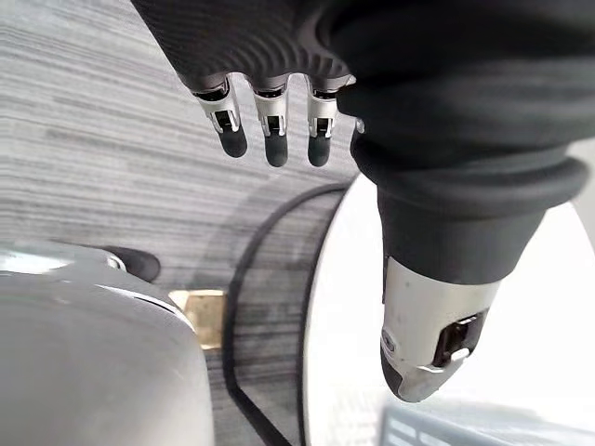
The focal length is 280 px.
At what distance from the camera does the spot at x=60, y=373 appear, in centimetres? Depth: 10.2 centimetres.
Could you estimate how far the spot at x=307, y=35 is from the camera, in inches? Estimated at 2.7 inches.
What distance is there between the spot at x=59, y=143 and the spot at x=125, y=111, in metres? Best guess: 0.131 metres.
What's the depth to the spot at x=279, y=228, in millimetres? The depth is 664 millimetres.
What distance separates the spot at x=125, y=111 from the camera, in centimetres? Its depth is about 56.5 centimetres.
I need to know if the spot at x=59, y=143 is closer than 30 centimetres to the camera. no
